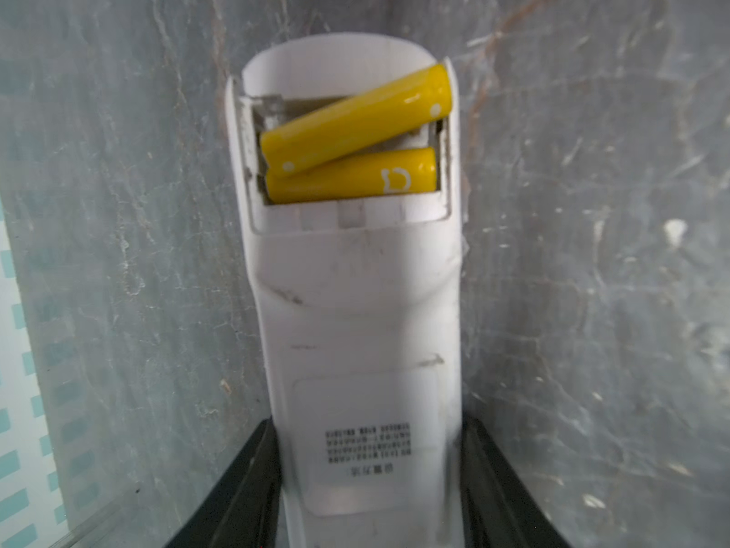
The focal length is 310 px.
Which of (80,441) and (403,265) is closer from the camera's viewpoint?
(403,265)

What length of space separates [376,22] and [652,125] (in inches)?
2.95

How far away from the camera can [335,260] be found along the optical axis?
7.6 cm

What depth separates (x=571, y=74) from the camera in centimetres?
6.9

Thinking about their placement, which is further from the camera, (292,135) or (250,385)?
(250,385)

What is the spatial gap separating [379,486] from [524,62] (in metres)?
0.111

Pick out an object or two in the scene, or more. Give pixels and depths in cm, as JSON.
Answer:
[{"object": "white remote control", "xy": [360, 303], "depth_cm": 7.8}]

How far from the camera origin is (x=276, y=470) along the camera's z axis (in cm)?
8.7

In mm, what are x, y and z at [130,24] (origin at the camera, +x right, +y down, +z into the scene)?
(-114, -113, 147)

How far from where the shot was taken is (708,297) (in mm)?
65

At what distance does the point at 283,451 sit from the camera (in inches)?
3.47

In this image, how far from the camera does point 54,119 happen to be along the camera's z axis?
210mm

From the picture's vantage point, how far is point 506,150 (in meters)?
0.079

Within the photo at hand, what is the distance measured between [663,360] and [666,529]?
0.043m

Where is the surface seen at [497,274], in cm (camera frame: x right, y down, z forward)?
(3.8, 0.0, 8.6)

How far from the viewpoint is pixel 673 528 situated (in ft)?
0.255

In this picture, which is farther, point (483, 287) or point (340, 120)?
point (483, 287)

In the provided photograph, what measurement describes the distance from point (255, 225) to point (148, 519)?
0.325m
